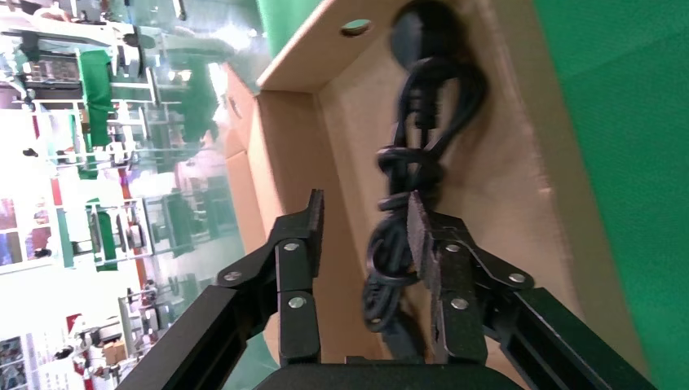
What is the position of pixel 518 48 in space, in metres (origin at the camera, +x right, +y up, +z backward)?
(0.071, 0.060, -0.144)

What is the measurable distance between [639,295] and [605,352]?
83 millimetres

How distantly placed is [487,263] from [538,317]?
0.025 meters

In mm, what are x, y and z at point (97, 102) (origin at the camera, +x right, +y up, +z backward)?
(-2268, 847, -3249)

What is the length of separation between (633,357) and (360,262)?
176mm

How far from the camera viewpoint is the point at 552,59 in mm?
152

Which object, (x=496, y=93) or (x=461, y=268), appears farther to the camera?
(x=496, y=93)

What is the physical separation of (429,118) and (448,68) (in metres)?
0.024

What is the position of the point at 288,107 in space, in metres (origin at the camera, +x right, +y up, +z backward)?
(-0.044, 0.068, -0.278)

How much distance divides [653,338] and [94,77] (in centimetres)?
405.0

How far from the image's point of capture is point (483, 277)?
113mm

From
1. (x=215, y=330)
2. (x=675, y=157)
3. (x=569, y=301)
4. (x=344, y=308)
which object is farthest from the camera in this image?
(x=344, y=308)

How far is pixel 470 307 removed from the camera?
94 millimetres

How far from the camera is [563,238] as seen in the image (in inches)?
5.32

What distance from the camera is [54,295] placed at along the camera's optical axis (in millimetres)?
3629

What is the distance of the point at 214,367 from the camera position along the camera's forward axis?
0.093 m

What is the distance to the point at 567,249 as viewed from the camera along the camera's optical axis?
13.5 cm

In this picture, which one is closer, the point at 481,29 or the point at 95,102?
the point at 481,29

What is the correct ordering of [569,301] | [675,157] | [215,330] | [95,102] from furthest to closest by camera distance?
[95,102], [569,301], [675,157], [215,330]

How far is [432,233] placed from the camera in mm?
131

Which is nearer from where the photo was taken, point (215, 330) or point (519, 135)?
point (215, 330)

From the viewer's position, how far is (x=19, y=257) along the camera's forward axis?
3.576 m

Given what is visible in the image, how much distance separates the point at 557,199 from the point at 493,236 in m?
0.052
